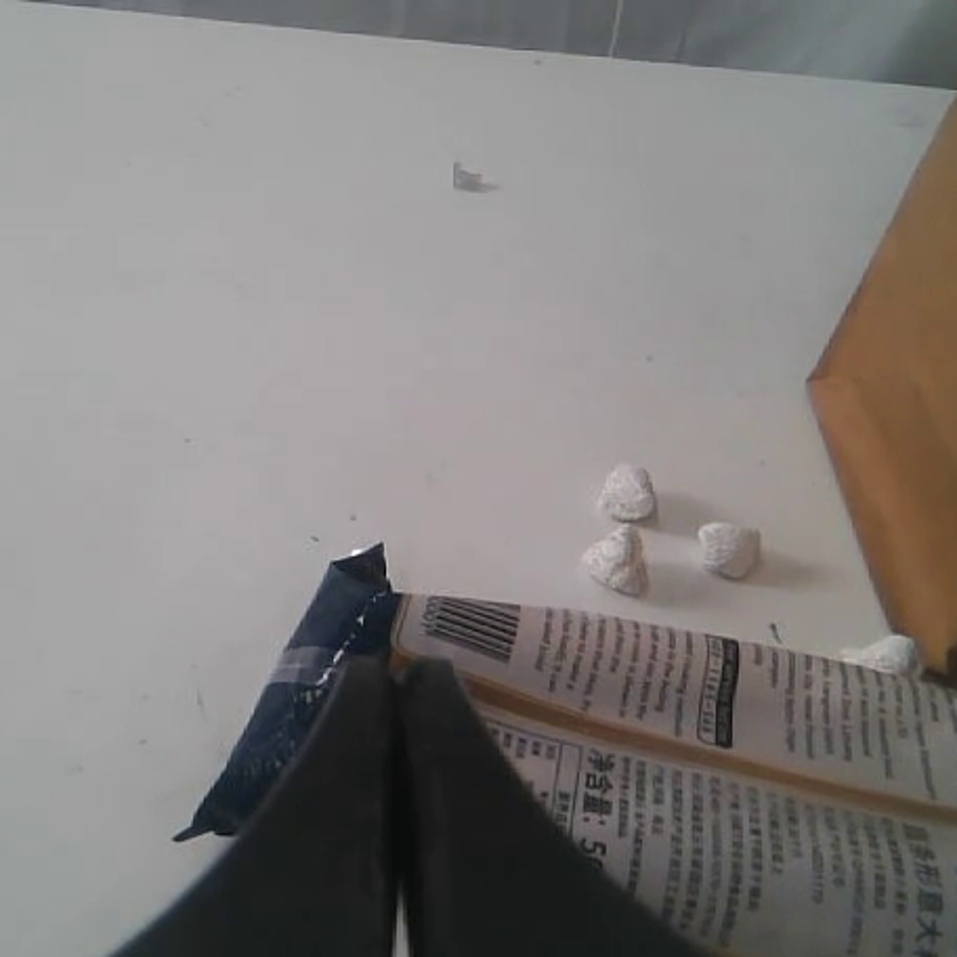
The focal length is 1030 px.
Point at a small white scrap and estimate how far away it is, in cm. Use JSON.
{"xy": [729, 544], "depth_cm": 31.7}
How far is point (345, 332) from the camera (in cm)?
41.2
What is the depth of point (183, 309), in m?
0.418
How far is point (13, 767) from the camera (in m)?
0.256
